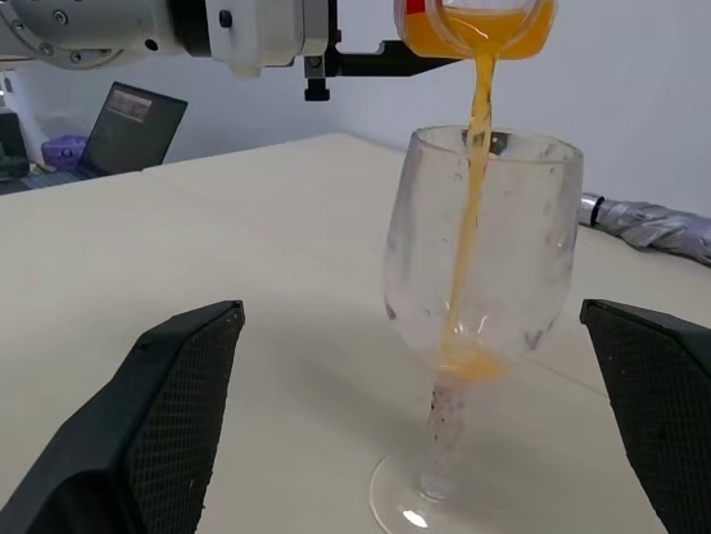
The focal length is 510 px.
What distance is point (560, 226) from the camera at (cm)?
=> 16.5
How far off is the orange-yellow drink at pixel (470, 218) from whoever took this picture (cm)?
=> 16.0
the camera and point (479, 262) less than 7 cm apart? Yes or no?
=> no
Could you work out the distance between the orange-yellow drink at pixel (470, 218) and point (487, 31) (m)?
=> 0.070
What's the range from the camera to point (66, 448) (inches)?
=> 2.3
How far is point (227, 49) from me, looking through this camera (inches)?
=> 7.1
